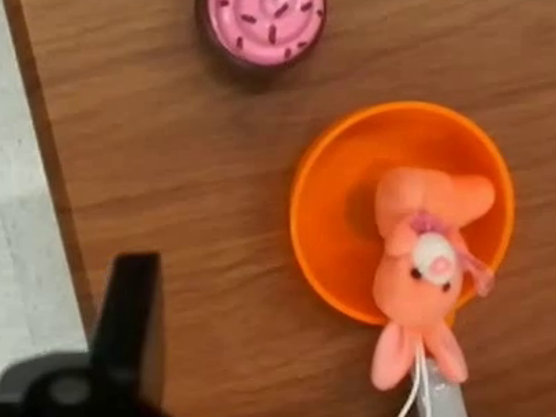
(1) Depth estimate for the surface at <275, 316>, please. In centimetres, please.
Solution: Roughly 41.6cm from the viewpoint.
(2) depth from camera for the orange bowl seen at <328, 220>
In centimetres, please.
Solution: That's 41.2cm.
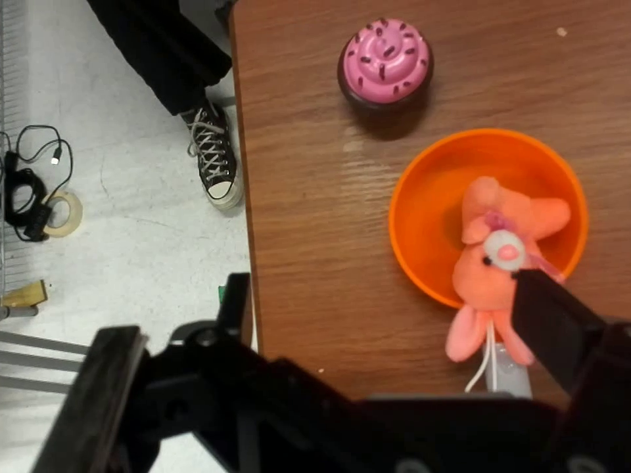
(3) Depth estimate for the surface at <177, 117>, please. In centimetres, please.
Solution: Roughly 115.8cm from the viewpoint.
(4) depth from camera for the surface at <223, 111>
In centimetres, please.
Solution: That's 107.3cm.
